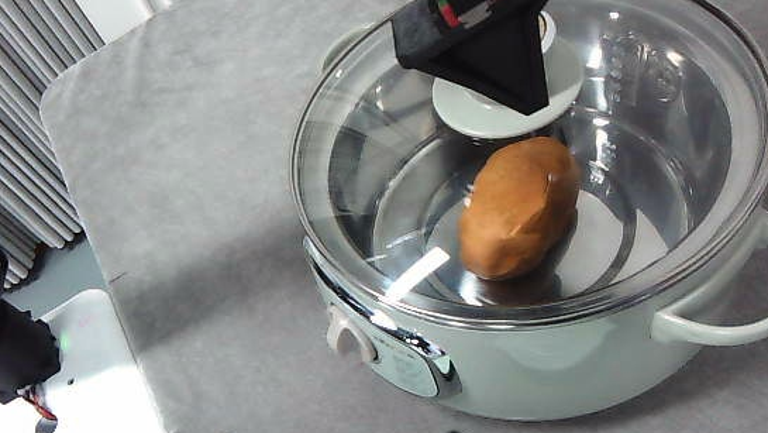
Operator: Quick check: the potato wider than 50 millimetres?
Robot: Yep.
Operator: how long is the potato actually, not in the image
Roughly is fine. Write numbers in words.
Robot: Ninety millimetres.
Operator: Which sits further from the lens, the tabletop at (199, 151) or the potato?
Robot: The tabletop.
